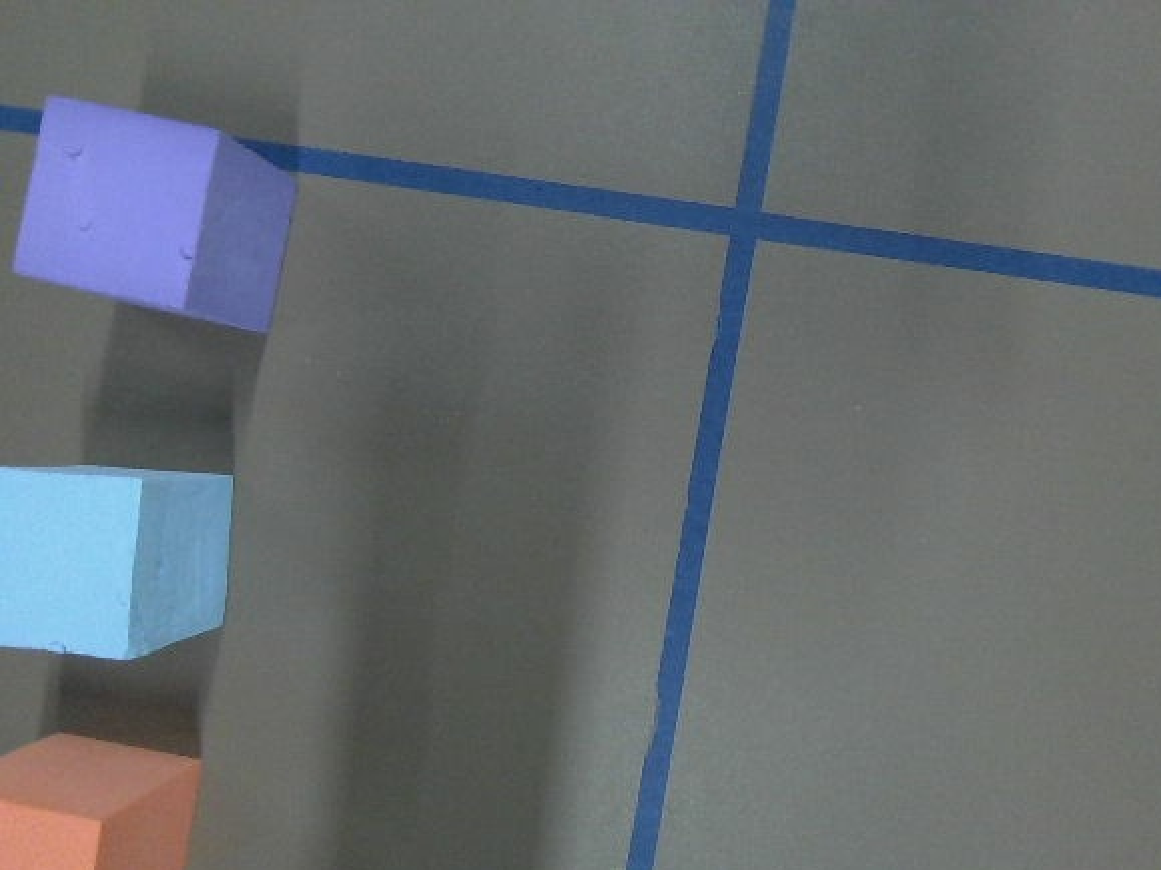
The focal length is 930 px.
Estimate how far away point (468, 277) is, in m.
0.36
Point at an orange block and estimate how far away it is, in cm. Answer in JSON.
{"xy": [95, 812], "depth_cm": 31.1}
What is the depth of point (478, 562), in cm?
36.1
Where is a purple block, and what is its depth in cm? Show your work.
Pixel: (153, 211)
Edge pixels: (138, 303), (177, 123)
Size in the image = sqrt((177 - 138)^2 + (303 - 123)^2) = 184 px
Actual size: about 6.0 cm
Depth = focal length * actual size / size in the image = 930 * 6.0 / 184 = 30.3 cm
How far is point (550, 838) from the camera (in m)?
0.36
